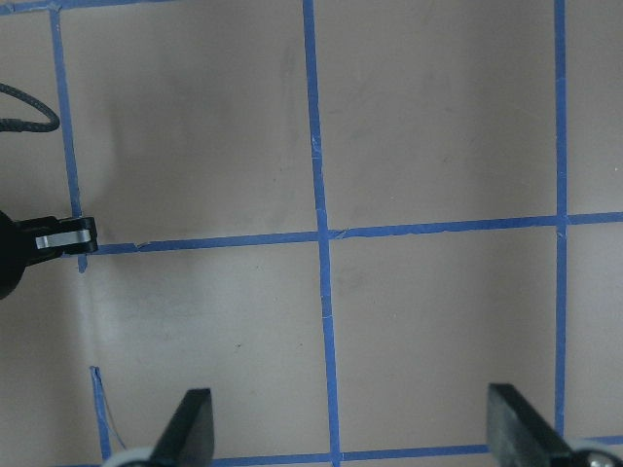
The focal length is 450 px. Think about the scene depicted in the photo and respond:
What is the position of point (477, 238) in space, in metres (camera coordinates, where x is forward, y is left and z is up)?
(0.454, -0.164, -0.005)

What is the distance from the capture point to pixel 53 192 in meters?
0.454

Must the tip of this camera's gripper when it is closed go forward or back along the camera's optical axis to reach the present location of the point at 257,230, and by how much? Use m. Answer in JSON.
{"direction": "forward", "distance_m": 0.296}

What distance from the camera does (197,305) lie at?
466mm

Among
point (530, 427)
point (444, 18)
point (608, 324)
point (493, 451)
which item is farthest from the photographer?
point (608, 324)

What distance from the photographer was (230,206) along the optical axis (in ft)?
1.488

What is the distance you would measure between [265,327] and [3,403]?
295mm

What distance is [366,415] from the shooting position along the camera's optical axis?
479 mm

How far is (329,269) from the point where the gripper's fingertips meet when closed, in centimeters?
30.1

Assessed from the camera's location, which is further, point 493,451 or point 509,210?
point 509,210

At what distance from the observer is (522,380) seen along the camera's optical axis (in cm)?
47.2

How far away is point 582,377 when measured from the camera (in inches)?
18.54

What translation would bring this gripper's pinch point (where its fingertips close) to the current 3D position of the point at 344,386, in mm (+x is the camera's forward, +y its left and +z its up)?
(315, -20, -103)

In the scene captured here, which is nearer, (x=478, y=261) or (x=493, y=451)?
(x=493, y=451)

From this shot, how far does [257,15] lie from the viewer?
16.95 inches

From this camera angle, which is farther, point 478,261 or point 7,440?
point 7,440

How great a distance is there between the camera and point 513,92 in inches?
17.18

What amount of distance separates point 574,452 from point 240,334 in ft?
1.282

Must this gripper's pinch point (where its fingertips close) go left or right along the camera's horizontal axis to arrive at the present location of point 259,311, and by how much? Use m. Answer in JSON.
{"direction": "left", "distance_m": 0.067}

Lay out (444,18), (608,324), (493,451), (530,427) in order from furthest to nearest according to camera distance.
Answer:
(608,324) → (444,18) → (493,451) → (530,427)

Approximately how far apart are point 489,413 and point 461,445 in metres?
0.390

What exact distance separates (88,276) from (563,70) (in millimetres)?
513

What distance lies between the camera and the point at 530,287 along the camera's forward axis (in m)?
0.460

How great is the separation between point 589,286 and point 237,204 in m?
0.367

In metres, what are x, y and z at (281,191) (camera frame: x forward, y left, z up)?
(0.451, 0.032, 0.042)

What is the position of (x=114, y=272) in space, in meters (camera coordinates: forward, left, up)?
(0.463, 0.204, -0.040)

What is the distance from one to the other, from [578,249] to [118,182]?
0.466 m
